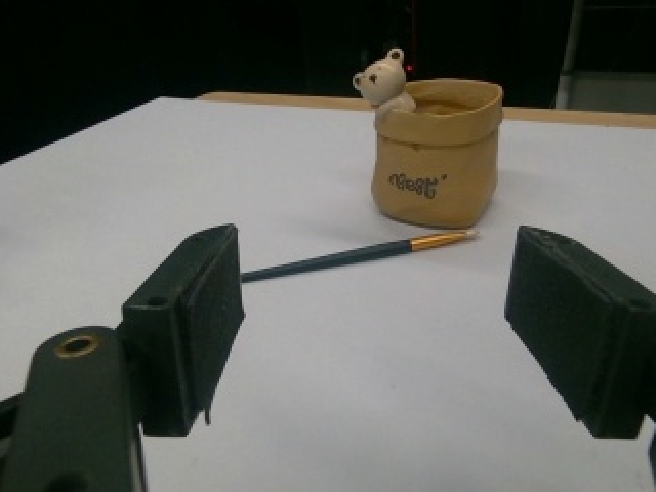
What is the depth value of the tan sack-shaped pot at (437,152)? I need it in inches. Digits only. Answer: 10.1
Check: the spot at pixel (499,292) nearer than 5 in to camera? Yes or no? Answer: no
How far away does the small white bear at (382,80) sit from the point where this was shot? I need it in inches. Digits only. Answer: 10.1
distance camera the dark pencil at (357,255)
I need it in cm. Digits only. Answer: 27.3
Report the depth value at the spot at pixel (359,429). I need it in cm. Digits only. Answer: 18.2
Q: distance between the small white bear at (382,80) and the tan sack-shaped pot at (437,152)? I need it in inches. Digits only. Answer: 2.1
